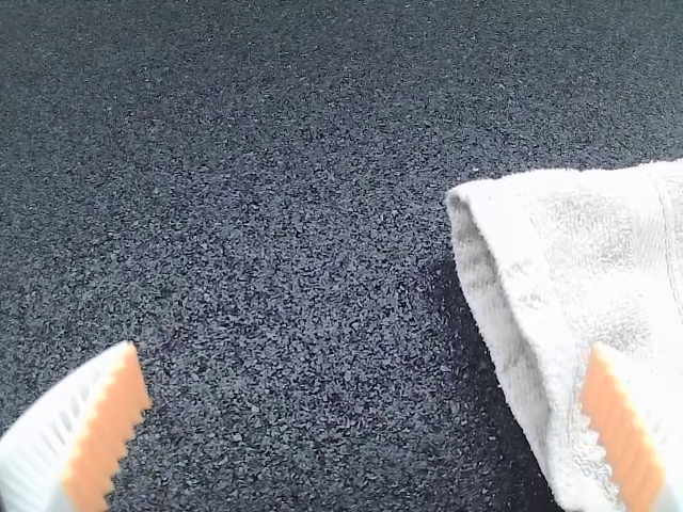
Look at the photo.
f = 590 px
Which of these two is further from the camera: pixel (245, 197), pixel (629, 411)? pixel (245, 197)
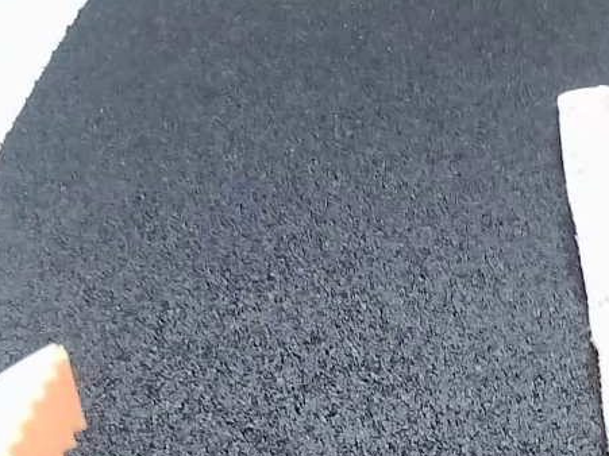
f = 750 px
Which of these two is further from the camera: pixel (83, 138), pixel (340, 248)? pixel (83, 138)
